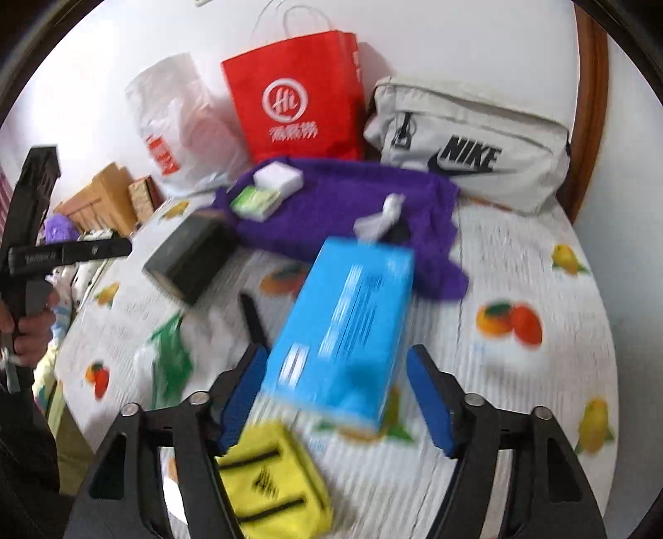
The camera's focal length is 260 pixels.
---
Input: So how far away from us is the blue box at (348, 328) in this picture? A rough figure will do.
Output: Around 18 centimetres
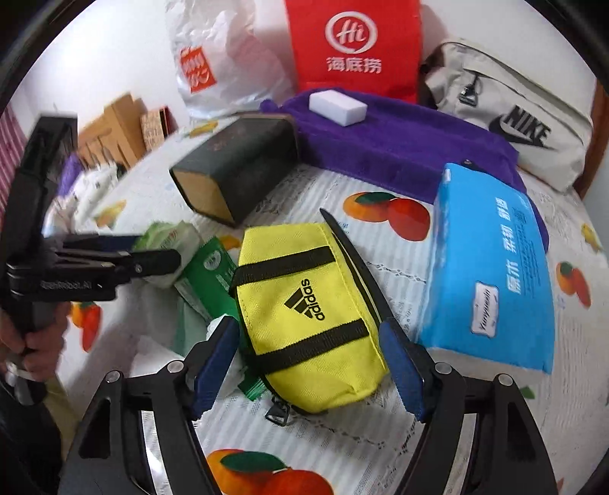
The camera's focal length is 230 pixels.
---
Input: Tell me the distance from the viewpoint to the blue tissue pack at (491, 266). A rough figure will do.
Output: Around 10 centimetres
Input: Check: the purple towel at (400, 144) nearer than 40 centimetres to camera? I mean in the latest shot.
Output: Yes
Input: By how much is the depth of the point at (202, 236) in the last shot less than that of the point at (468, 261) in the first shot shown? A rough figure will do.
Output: 7 centimetres
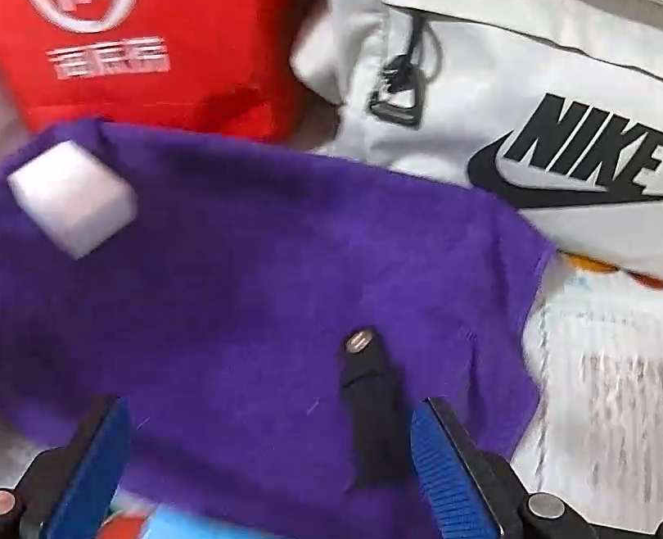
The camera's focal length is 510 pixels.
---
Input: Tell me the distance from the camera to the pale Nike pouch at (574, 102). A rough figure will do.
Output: Around 23 centimetres
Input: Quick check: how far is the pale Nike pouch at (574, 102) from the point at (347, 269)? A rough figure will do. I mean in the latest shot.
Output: Around 15 centimetres
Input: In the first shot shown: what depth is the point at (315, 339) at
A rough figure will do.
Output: Around 18 centimetres
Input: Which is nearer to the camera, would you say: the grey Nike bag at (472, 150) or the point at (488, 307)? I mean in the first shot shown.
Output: The point at (488, 307)
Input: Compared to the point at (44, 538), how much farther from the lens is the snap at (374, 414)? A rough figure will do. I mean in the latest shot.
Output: Around 15 centimetres
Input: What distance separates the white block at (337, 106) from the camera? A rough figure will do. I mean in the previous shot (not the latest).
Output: Around 29 centimetres
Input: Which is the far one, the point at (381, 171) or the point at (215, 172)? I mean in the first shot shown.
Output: The point at (215, 172)
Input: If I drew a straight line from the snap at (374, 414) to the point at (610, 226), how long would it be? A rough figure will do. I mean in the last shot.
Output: Around 17 centimetres
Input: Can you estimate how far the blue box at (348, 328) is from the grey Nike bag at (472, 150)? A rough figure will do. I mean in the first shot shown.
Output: Around 32 centimetres
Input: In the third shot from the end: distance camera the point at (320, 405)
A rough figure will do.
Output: Around 15 centimetres
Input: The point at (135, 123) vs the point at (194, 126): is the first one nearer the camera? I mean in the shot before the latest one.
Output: No
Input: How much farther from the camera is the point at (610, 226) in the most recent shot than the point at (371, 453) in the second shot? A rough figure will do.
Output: 16 centimetres
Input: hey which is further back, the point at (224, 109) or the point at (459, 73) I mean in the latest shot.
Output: The point at (224, 109)
